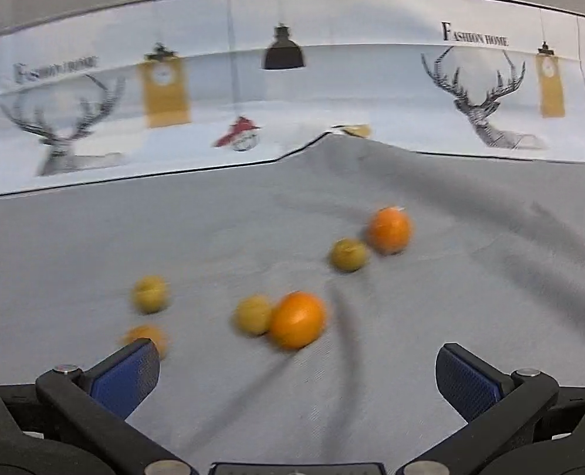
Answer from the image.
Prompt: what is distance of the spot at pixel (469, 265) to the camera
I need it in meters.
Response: 0.338 meters

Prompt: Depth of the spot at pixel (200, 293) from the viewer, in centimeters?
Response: 31.4 centimeters

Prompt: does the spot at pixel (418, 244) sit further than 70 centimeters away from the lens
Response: no

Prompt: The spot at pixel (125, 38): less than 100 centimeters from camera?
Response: yes

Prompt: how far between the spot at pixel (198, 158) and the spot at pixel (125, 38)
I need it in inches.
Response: 7.9 inches

